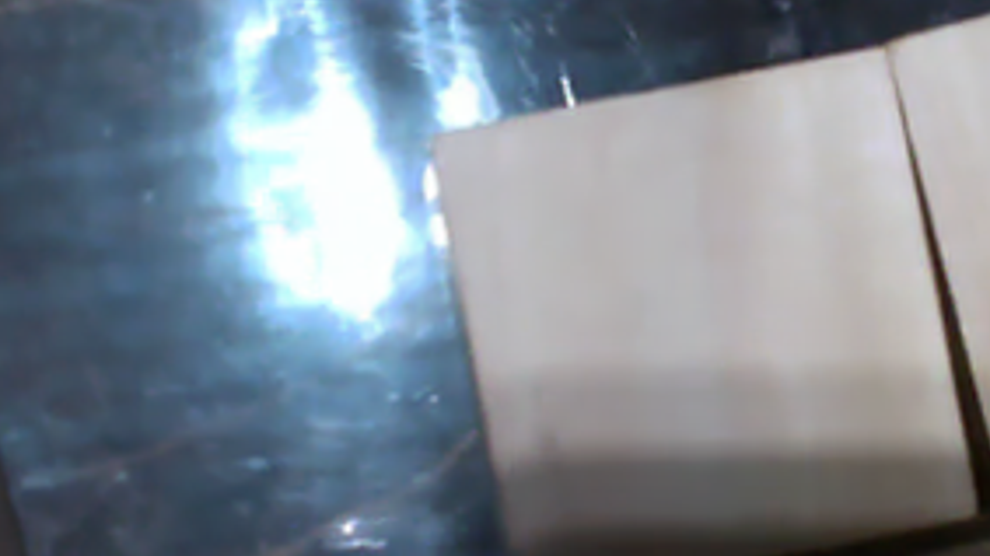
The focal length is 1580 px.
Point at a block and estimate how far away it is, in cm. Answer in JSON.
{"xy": [683, 225], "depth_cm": 19.4}
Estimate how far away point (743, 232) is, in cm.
19.5
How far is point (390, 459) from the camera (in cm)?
24.8
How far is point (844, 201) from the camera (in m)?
0.196
